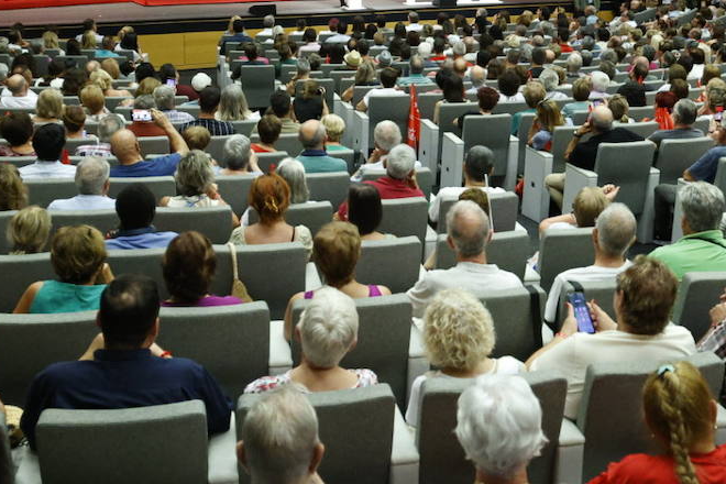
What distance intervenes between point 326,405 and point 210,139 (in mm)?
3788

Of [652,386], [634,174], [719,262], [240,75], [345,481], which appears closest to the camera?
[652,386]

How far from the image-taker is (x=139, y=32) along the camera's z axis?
42.9 ft

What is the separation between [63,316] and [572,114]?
5037 millimetres

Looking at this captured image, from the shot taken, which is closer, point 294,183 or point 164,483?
point 164,483

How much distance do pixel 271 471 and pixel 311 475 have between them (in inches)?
6.7

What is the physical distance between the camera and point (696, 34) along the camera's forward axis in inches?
473

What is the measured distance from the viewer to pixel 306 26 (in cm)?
1453

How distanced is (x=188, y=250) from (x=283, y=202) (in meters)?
1.07

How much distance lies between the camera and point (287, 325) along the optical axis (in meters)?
3.43

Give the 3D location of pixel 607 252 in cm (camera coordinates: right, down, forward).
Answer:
(94, 4, 352)

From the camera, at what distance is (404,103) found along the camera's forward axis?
7.75 metres

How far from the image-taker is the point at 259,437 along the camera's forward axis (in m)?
2.02

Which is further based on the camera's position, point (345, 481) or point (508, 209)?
point (508, 209)

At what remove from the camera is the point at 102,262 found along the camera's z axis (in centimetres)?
337

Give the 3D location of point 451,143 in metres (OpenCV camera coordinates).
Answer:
(0.66, -0.73, 6.85)

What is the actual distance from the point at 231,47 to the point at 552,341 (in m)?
8.51

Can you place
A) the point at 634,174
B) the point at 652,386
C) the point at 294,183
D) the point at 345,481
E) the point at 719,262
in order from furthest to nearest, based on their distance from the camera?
the point at 634,174 > the point at 294,183 > the point at 719,262 > the point at 345,481 > the point at 652,386

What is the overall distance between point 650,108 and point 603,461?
16.4 feet

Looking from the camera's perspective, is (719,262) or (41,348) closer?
(41,348)

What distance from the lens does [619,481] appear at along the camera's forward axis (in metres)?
2.23

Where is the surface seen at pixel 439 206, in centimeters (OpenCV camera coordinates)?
(43, -20, 522)

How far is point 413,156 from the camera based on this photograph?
4816mm
